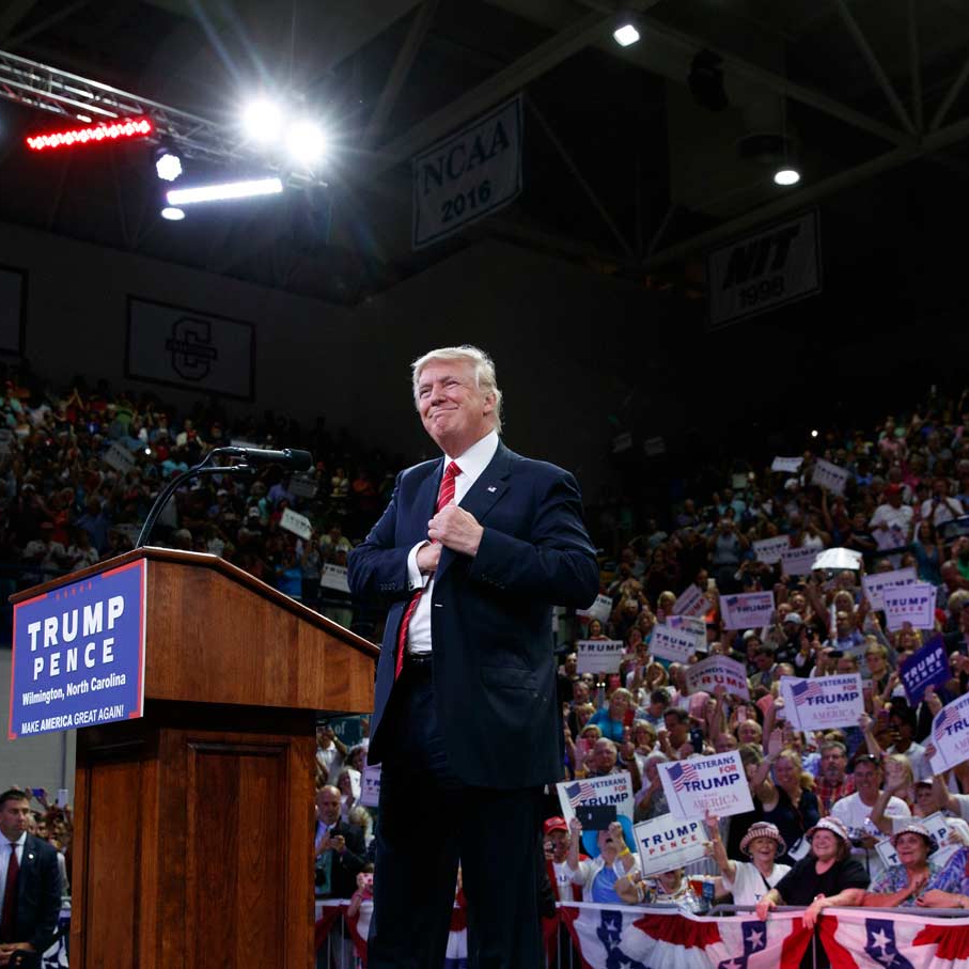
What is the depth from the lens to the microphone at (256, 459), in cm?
416.2
